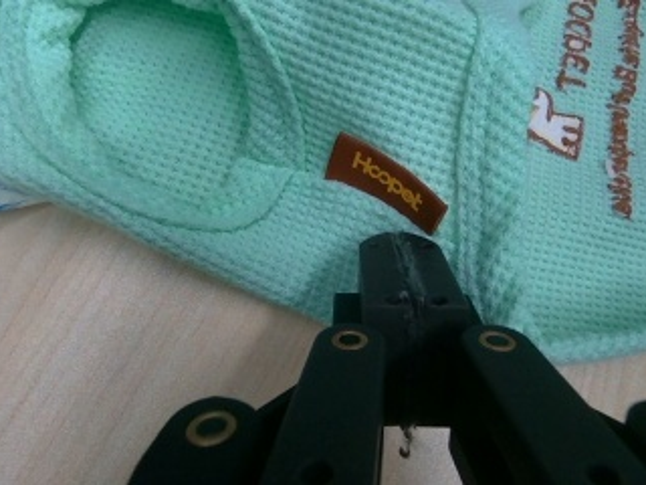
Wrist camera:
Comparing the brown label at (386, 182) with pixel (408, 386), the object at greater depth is the brown label at (386, 182).
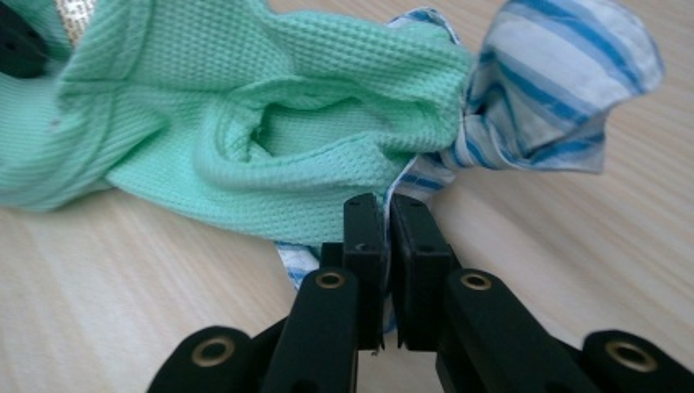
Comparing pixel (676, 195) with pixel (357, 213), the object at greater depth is pixel (676, 195).
